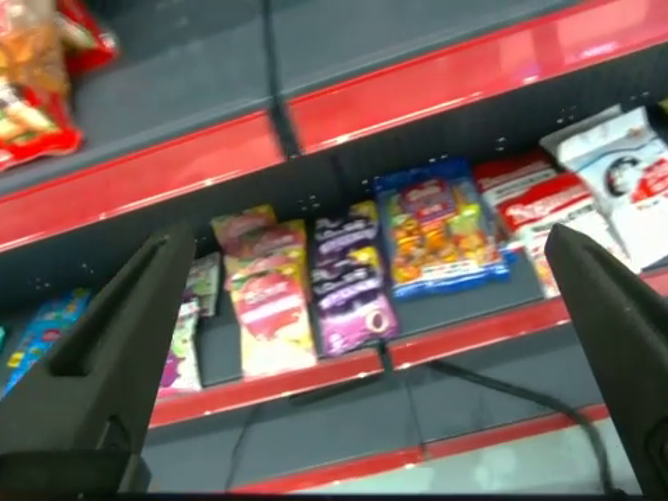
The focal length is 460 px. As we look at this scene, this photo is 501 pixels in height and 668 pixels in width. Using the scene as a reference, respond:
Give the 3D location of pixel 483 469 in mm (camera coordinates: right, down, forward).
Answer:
(303, 445, 920)

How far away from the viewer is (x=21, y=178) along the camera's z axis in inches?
14.13

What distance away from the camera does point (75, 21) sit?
1.464 ft

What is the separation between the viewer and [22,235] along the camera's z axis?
0.37m

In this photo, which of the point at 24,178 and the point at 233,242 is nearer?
the point at 24,178

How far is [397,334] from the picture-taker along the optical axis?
641mm

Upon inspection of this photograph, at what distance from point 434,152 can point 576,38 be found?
1.491 feet

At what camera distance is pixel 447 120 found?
2.354 feet

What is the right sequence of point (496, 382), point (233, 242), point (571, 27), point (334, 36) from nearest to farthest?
point (571, 27) < point (334, 36) < point (233, 242) < point (496, 382)

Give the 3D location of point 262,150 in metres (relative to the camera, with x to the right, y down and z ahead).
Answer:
(-0.053, -0.073, 0.342)

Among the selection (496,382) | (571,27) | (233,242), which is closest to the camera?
(571,27)

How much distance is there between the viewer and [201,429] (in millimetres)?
1042

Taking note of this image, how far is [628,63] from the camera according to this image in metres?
0.69

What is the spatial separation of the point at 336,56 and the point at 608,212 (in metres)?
0.50

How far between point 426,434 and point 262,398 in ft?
1.35

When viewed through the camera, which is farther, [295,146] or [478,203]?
[478,203]

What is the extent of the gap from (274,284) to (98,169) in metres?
0.38

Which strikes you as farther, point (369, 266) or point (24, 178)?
point (369, 266)

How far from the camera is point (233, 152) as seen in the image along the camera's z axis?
0.34m

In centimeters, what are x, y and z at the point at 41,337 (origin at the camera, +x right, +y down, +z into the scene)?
(-50.1, 14.9, 78.9)

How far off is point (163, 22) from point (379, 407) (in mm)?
807

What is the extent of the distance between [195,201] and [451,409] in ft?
2.13

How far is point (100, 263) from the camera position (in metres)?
0.85
